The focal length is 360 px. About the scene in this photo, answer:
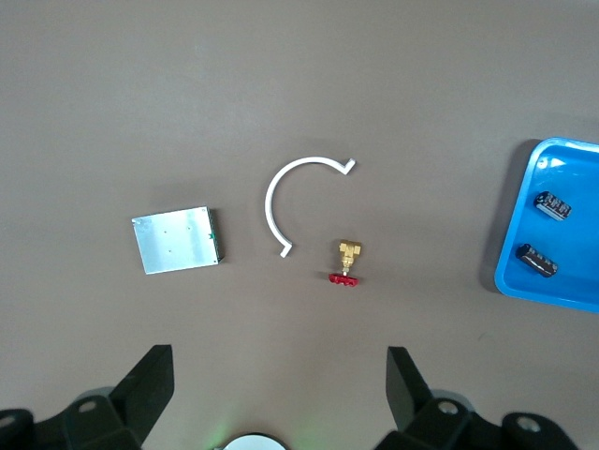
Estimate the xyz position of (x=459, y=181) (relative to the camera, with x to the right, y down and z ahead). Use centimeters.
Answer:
(26.0, -7.9, 60.1)

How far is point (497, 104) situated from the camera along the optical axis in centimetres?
57.6

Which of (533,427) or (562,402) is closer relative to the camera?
(533,427)

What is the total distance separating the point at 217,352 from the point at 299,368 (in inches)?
6.13

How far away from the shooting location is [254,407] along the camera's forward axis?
2.290 feet

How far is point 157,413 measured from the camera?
0.133 m

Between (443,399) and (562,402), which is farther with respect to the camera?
(562,402)

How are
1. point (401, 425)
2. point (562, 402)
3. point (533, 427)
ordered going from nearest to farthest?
point (533, 427) < point (401, 425) < point (562, 402)

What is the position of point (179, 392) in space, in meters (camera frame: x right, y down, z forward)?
(-0.239, 0.316, 0.698)

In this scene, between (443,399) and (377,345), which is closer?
(443,399)

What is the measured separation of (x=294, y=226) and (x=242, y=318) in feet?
0.644

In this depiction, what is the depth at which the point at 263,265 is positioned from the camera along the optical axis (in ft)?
2.111

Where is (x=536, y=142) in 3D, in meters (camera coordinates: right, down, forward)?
(0.381, -0.141, 0.584)

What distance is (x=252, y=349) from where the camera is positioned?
2.214 feet

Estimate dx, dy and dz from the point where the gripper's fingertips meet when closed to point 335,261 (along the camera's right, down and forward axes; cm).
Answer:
(6.8, -0.6, 47.2)

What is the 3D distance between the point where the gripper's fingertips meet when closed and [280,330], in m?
0.517

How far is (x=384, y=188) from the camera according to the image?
23.98 inches

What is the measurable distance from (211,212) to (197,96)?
0.193 metres

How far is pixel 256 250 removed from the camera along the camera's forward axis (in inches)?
25.15

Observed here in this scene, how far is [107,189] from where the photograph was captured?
0.629 meters

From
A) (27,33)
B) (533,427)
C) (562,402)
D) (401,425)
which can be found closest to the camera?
(533,427)

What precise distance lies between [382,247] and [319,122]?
0.235 metres

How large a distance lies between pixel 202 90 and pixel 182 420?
0.619m

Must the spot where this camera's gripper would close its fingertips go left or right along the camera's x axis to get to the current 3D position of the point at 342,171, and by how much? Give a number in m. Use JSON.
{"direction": "right", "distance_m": 0.074}

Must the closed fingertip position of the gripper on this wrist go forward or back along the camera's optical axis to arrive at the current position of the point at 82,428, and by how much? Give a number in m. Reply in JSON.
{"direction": "back", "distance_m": 0.070}

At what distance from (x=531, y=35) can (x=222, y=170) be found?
0.531 m

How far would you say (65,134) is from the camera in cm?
61.3
